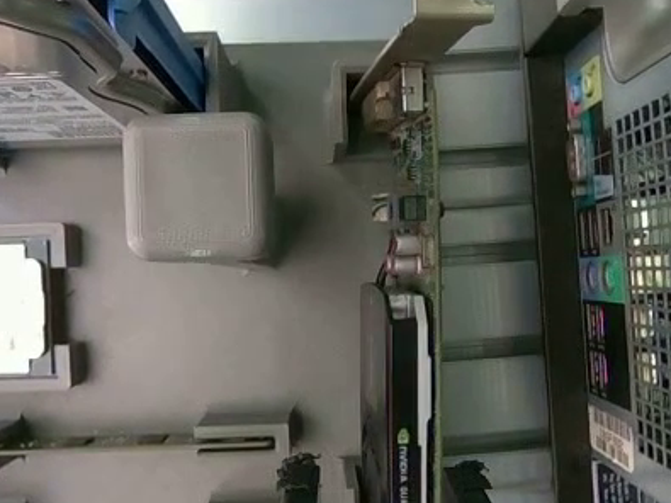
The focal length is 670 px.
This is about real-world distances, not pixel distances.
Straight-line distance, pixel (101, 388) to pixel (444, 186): 163 mm.
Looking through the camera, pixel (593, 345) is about 251 mm away.
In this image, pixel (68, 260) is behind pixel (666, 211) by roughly 74 mm.
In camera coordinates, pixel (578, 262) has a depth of 259 mm.
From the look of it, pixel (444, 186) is 280 mm from the camera.
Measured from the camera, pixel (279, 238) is 273 mm away.
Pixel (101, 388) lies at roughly 270 mm from the camera.
